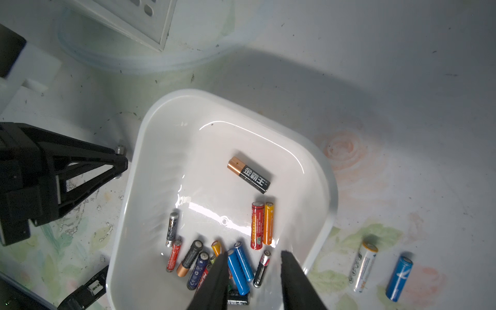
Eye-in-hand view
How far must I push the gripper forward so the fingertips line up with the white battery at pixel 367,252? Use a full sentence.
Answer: Only counting the approach direction, the white battery at pixel 367,252 is forward of the fingertip plane by 54 mm.
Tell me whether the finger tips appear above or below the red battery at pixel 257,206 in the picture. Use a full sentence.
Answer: In the picture, the finger tips are below the red battery at pixel 257,206.
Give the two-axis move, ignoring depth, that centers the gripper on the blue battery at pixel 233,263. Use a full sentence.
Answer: The sideways and vertical offset from the gripper's axis to the blue battery at pixel 233,263 is 20 mm to the left and 108 mm down.
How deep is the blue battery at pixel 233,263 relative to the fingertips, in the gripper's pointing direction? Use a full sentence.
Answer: The axial distance from the jaws to the blue battery at pixel 233,263 is 71 mm.
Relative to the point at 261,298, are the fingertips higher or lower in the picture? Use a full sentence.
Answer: In the picture, the fingertips appear higher than the point at 261,298.
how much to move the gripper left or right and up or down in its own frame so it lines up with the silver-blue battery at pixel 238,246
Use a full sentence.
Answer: In the gripper frame, pointing the fingers straight at the silver-blue battery at pixel 238,246 calls for a shift of 14 mm to the left and 91 mm down.
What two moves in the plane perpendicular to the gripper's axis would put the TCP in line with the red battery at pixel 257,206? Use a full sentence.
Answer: The sideways and vertical offset from the gripper's axis to the red battery at pixel 257,206 is 8 mm to the right and 41 mm down.
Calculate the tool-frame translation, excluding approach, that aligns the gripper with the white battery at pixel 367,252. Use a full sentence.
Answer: The sideways and vertical offset from the gripper's axis to the white battery at pixel 367,252 is 117 mm to the right and 66 mm down.
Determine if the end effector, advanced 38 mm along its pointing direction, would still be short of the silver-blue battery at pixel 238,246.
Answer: Yes.
